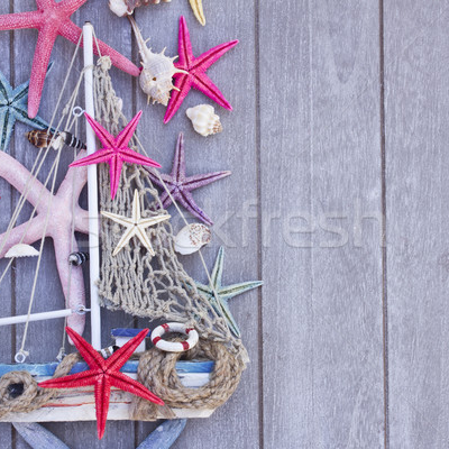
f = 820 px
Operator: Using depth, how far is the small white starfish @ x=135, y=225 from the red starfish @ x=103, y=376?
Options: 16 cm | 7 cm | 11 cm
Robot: 11 cm
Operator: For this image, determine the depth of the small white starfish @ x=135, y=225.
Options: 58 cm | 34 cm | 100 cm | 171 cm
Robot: 58 cm
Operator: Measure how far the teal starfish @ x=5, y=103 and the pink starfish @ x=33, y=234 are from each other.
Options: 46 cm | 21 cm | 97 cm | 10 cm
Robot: 10 cm
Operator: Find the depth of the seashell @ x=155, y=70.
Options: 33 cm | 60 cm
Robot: 60 cm
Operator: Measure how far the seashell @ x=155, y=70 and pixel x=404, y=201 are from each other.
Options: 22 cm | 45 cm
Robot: 22 cm
